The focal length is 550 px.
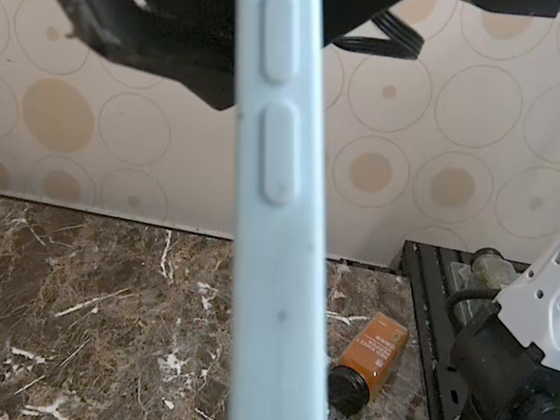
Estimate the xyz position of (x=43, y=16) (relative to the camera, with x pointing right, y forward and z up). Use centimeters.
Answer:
(-31.1, 70.2, 23.9)

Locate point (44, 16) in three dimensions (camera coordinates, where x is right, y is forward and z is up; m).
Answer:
(-0.310, 0.702, 0.239)

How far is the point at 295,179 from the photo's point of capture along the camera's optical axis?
0.208 ft

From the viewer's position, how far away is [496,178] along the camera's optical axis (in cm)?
74.2

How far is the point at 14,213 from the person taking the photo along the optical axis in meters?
0.733

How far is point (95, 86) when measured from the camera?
0.743 m

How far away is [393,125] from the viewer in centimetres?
72.2

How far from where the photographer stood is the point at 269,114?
65 millimetres

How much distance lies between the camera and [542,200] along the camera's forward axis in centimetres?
75.1

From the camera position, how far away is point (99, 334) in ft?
1.941

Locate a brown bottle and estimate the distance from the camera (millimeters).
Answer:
(369, 362), 555 millimeters

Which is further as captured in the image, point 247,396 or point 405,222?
point 405,222

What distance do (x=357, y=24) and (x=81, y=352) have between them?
0.508 metres

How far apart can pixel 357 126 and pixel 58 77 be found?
41.3 cm

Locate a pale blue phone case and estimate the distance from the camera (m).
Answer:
[274, 277], 0.062 m

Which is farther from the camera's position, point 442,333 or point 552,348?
point 442,333

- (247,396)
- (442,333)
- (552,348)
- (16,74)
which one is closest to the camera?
(247,396)

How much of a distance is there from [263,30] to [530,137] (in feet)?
2.368

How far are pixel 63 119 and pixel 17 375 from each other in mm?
362
